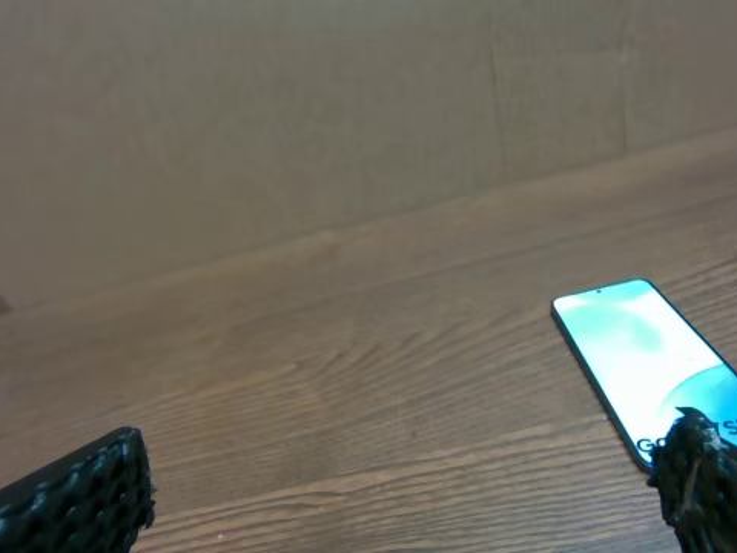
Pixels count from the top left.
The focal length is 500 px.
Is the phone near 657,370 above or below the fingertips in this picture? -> Above.
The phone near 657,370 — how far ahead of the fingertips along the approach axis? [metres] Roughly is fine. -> Roughly 0.17 metres.
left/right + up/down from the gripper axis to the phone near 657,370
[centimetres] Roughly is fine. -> 16 centimetres right; 11 centimetres down.
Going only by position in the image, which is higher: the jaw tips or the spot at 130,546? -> The jaw tips.
